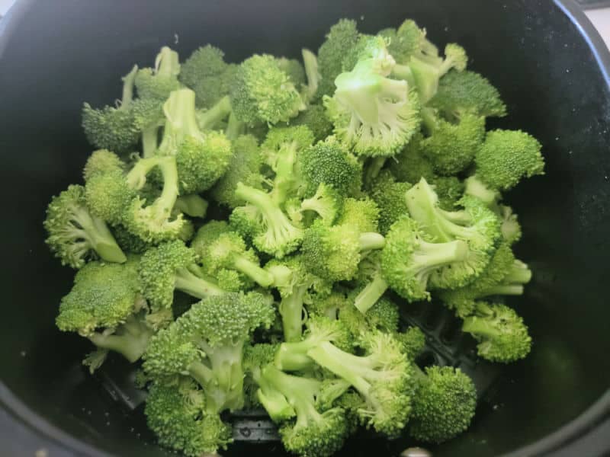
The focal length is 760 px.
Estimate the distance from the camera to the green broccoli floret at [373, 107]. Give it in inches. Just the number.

12

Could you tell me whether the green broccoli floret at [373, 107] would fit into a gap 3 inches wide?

Yes.

